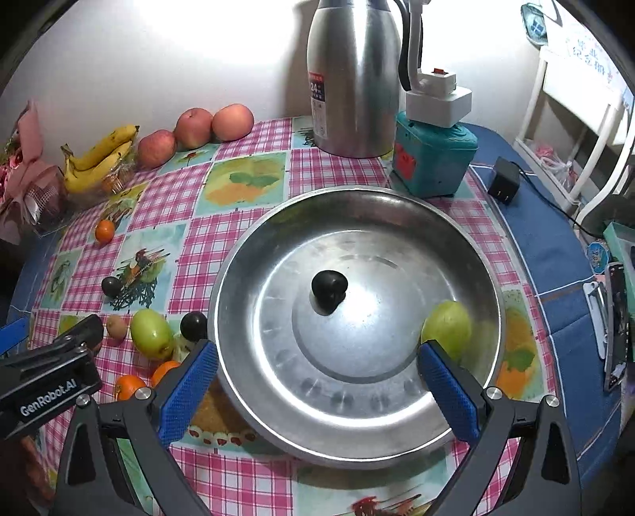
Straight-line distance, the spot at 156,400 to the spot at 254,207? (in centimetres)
23.9 centimetres.
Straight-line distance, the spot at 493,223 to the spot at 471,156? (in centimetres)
8.9 centimetres.
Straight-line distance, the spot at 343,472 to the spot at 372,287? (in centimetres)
15.5 centimetres.
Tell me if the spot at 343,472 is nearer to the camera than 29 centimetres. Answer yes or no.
Yes.
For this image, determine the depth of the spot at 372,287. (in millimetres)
208 millimetres.
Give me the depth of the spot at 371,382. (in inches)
6.6 inches.
